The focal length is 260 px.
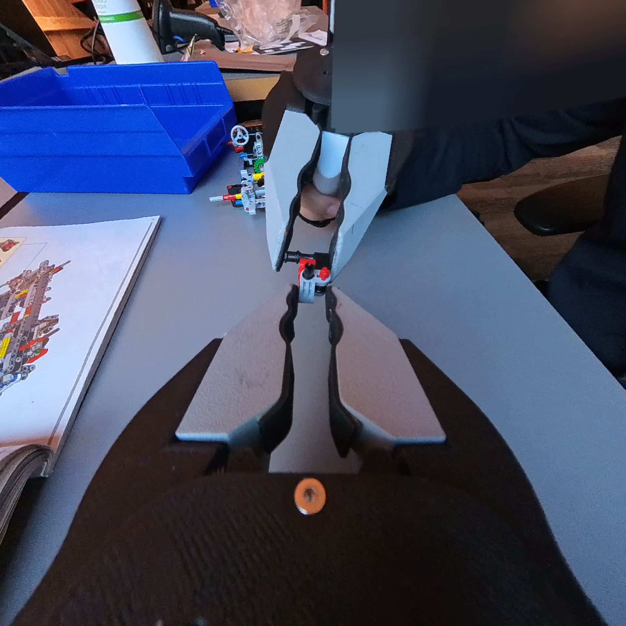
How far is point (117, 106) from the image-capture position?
0.270 m

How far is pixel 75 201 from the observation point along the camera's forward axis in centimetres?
35.8

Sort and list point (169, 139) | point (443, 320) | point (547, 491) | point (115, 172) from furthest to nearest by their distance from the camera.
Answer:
point (115, 172) > point (169, 139) > point (443, 320) > point (547, 491)

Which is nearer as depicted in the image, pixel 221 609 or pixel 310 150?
pixel 221 609

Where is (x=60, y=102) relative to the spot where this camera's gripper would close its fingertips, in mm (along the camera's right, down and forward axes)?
(-417, -333, 282)

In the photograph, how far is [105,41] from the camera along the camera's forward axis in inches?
22.75

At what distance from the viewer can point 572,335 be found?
0.200 meters

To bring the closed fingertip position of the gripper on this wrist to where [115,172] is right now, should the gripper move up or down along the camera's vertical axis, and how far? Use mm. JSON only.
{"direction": "up", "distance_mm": 166}

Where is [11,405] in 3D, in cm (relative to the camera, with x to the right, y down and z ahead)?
(-20.7, 6.4, 18.1)

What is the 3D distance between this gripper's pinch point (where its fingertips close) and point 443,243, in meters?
0.189

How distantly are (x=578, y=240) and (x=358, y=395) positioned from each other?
0.345 meters

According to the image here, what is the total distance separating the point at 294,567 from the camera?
0.042m

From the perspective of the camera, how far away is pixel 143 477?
0.056 meters

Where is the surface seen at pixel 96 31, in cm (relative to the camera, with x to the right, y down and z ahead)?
(-41.4, -53.8, 50.3)

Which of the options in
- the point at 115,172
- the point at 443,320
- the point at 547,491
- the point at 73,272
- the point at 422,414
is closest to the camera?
the point at 422,414

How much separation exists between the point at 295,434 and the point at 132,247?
26.3 centimetres

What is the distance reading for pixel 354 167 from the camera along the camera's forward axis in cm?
15.5

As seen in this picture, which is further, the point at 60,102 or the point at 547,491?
the point at 60,102

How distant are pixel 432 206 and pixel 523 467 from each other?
0.271 metres

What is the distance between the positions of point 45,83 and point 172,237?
39.6 cm

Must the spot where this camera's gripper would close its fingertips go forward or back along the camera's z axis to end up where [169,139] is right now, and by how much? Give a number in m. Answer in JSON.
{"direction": "forward", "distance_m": 0.142}

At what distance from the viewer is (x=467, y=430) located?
0.215 feet

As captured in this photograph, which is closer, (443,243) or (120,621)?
(120,621)

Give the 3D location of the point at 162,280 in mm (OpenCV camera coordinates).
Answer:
(-147, -31, 257)

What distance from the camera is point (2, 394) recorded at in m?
0.186

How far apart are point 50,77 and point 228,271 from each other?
0.502m

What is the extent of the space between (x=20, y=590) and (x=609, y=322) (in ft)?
1.362
